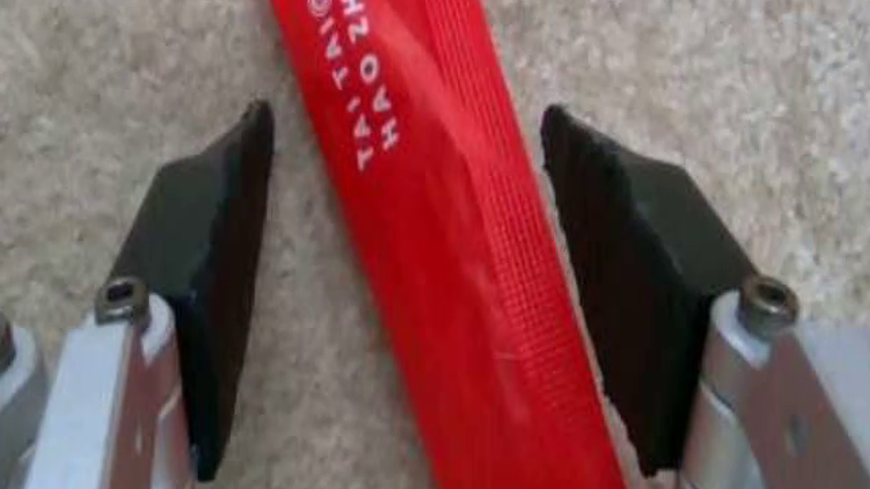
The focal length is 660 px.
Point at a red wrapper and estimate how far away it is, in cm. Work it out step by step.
Pixel: (442, 220)
Endpoints: (356, 253), (540, 194)
Size in pixels = sqrt((540 - 356)^2 + (253 - 194)^2) = 193 px
True size: about 4.1 cm
Distance = focal length * true size / size in pixels = 660 * 4.1 / 193 = 14.0 cm
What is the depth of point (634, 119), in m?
0.17
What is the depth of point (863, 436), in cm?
6.2
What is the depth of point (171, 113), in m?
0.15
